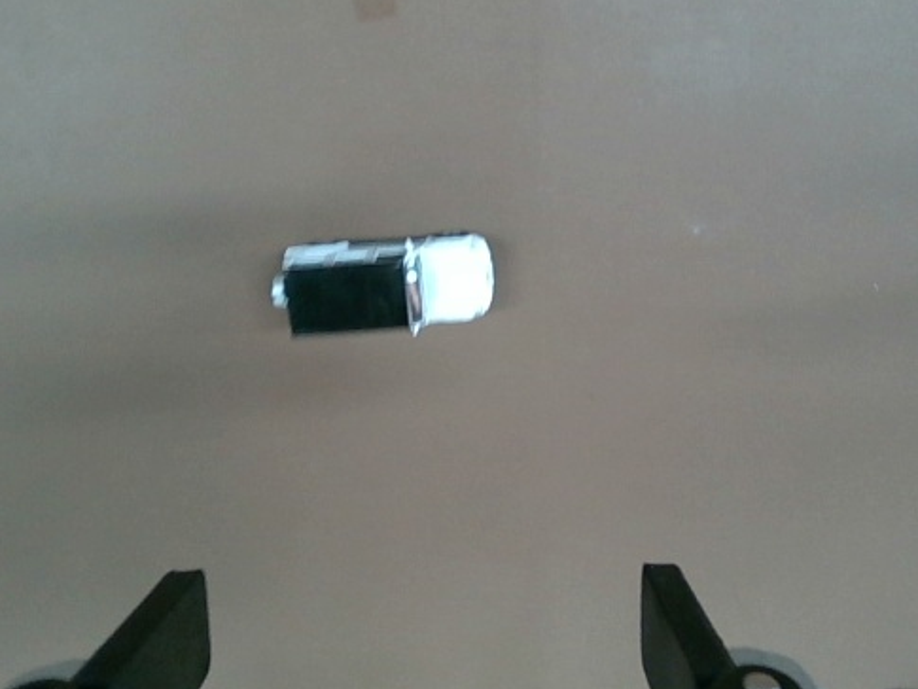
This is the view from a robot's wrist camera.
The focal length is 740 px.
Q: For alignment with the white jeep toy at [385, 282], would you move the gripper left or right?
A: left
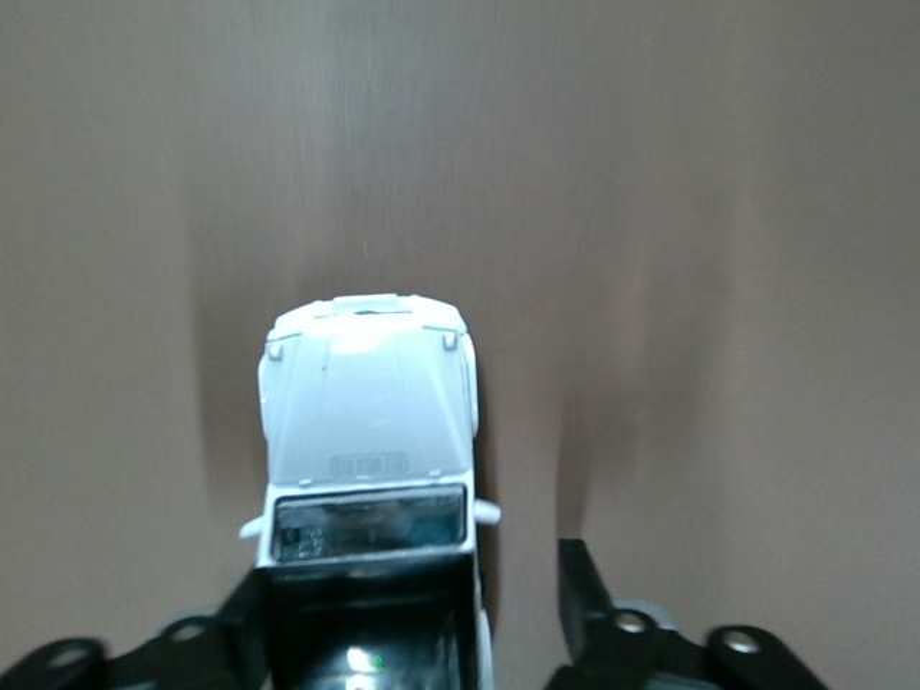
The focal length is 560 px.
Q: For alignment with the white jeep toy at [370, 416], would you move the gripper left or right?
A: left
